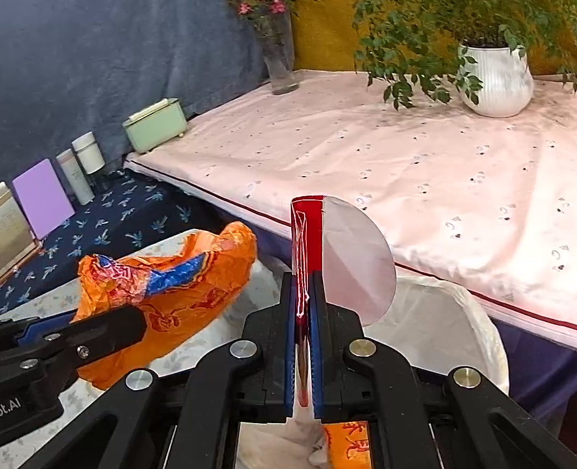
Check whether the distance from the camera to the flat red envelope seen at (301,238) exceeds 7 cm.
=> Yep.
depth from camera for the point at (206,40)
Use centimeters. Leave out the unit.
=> 101.9
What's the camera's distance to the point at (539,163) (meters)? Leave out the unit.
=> 0.362
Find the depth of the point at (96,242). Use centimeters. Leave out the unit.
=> 72.9
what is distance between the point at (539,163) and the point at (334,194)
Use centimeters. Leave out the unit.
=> 30.0
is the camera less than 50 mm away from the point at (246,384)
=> Nope.
